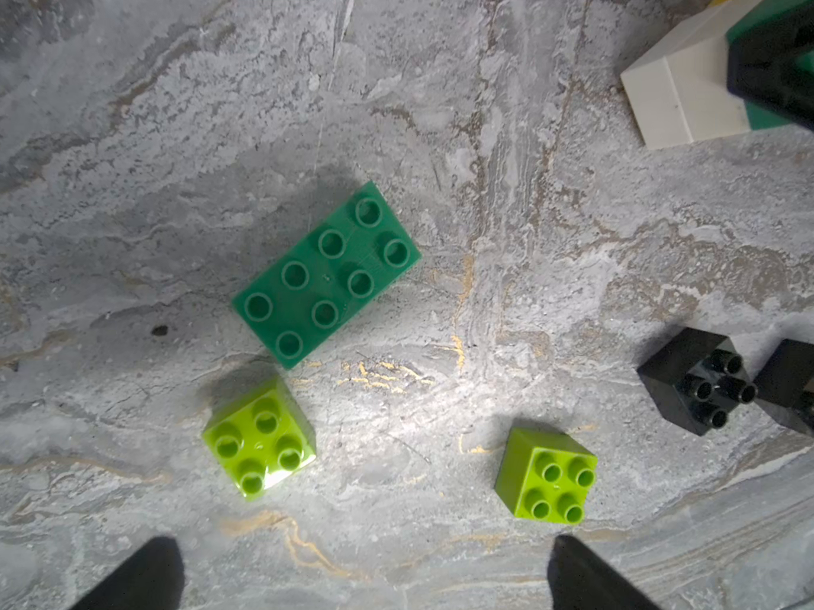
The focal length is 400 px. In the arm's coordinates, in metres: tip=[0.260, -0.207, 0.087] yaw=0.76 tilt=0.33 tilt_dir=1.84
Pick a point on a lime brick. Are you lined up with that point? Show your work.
Lime brick: pixel (259, 438)
Going straight down, the gripper lands at: (338, 433)
Offset right in the picture ~ -0.031 m
Offset up in the picture ~ 0.008 m
Picture right, in the arm's axes = (cos(yaw), sin(yaw)) = (cos(0.76), sin(0.76)) = (0.725, 0.689)
Picture up, in the arm's axes = (-sin(yaw), cos(yaw)) = (-0.689, 0.725)
Move = offset right * picture right + offset up * picture up = -0.031 * (0.725, 0.689) + 0.008 * (-0.689, 0.725) = (-0.028, -0.016) m
New position = tip + move = (0.260, -0.207) + (-0.028, -0.016) = (0.232, -0.223) m
Length of the move = sqrt((-0.028)**2 + (-0.016)**2) = 0.032 m
Lined up (within 0.02 m)? 0.032 >= 0.02, so no
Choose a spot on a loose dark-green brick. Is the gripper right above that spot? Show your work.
Loose dark-green brick: pixel (327, 274)
Going straight down, the gripper lands at: (338, 433)
Offset right in the picture ~ -0.005 m
Offset up in the picture ~ 0.063 m
Picture right, in the arm's axes = (cos(yaw), sin(yaw)) = (cos(0.76), sin(0.76)) = (0.725, 0.689)
Picture up, in the arm's axes = (-sin(yaw), cos(yaw)) = (-0.689, 0.725)
Move = offset right * picture right + offset up * picture up = -0.005 * (0.725, 0.689) + 0.063 * (-0.689, 0.725) = (-0.047, 0.042) m
New position = tip + move = (0.260, -0.207) + (-0.047, 0.042) = (0.213, -0.165) m
Length of the move = sqrt((-0.047)**2 + 0.042**2) = 0.063 m
Lined up (within 0.02 m)? 0.063 >= 0.02, so no
